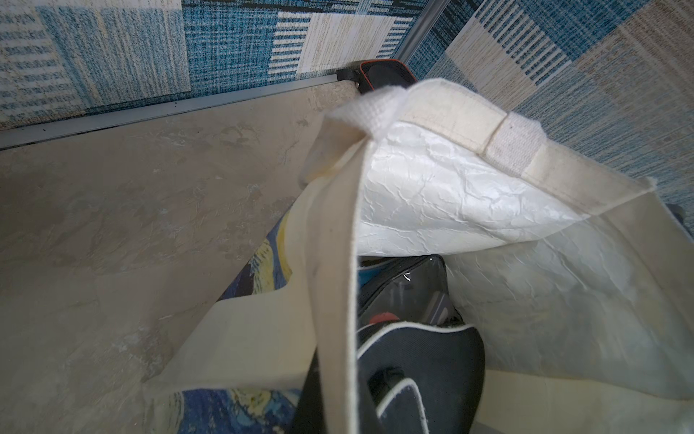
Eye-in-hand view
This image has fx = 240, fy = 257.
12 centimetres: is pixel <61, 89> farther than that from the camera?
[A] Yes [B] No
[A] Yes
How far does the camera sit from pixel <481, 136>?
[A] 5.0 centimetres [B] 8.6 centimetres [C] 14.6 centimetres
[C] 14.6 centimetres
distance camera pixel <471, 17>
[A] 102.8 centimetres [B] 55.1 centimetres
[B] 55.1 centimetres
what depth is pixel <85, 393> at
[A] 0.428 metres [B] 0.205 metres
[B] 0.205 metres
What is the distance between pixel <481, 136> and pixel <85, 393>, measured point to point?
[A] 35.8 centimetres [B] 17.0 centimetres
[A] 35.8 centimetres
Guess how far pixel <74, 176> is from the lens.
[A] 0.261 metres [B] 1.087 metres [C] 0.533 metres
[A] 0.261 metres
